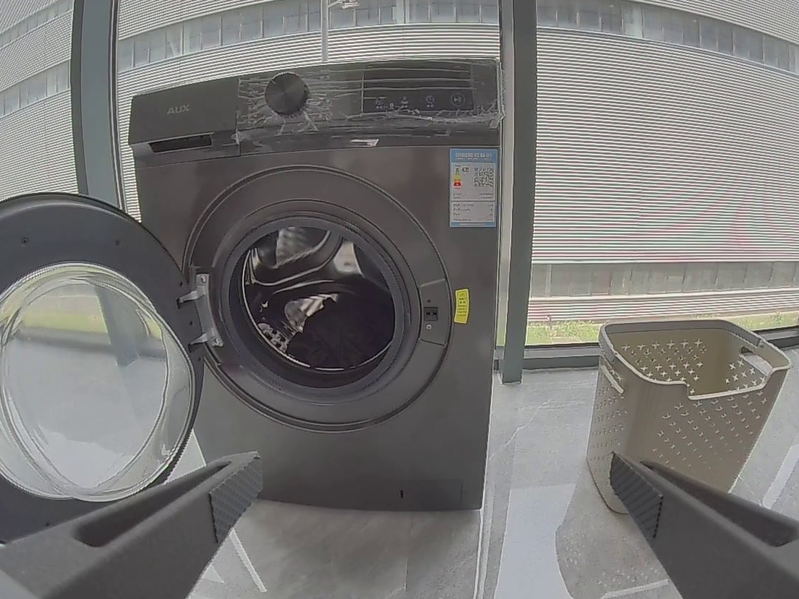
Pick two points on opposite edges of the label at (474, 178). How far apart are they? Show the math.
Actual span ≈ 10.7 cm
Endpoints: (474, 149), (474, 226)
Span in pixels = 226 - 149 = 77 px
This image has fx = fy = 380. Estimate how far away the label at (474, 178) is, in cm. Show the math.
Distance = focal length · actual span / span in pixels = 380 · 10.7 / 77 = 52.8 cm
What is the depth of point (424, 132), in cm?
48.7
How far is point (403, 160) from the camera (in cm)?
50.0
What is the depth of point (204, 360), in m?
0.60
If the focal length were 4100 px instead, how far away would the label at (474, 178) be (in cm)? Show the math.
Distance = focal length · actual span / span in pixels = 4100 · 10.7 / 77 = 569.7 cm
